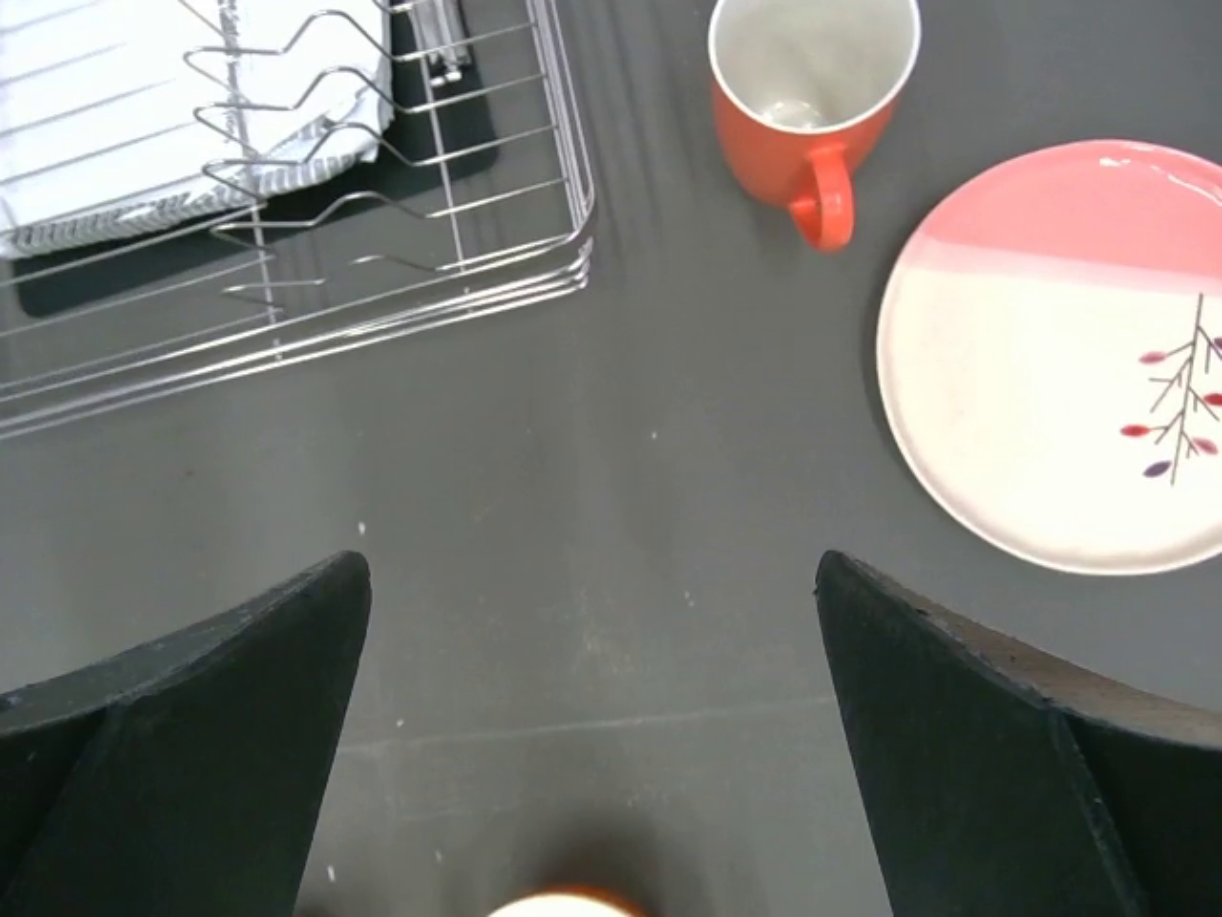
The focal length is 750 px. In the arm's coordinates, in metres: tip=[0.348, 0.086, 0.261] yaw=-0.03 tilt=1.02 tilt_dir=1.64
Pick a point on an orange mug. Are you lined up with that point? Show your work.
Orange mug: at (806, 86)
Where the gripper would land if it went straight down: (671, 569)
Error right in the image ≈ 0.072 m
Error up in the image ≈ 0.239 m
Image right, in the arm's axes = (cos(yaw), sin(yaw)) = (cos(-0.03), sin(-0.03)) = (1.000, -0.030)
Image up, in the arm's axes = (-sin(yaw), cos(yaw)) = (0.030, 1.000)
Move = error right * image right + error up * image up = 0.072 * (1.000, -0.030) + 0.239 * (0.030, 1.000) = (0.079, 0.237) m
New position = tip + move = (0.348, 0.086) + (0.079, 0.237) = (0.427, 0.323) m
Distance to move = sqrt(0.079^2 + 0.237^2) = 0.250 m
Lined up (within 0.02 m)? 0.250 >= 0.02, so no
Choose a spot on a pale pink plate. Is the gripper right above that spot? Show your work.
Pale pink plate: at (1070, 352)
Where the gripper would land if it went straight down: (671, 569)
Error right in the image ≈ 0.196 m
Error up in the image ≈ 0.106 m
Image right, in the arm's axes = (cos(yaw), sin(yaw)) = (cos(-0.03), sin(-0.03)) = (1.000, -0.030)
Image up, in the arm's axes = (-sin(yaw), cos(yaw)) = (0.030, 1.000)
Move = error right * image right + error up * image up = 0.196 * (1.000, -0.030) + 0.106 * (0.030, 1.000) = (0.199, 0.100) m
New position = tip + move = (0.348, 0.086) + (0.199, 0.100) = (0.547, 0.186) m
Distance to move = sqrt(0.199^2 + 0.100^2) = 0.223 m
Lined up (within 0.02 m)? 0.223 >= 0.02, so no
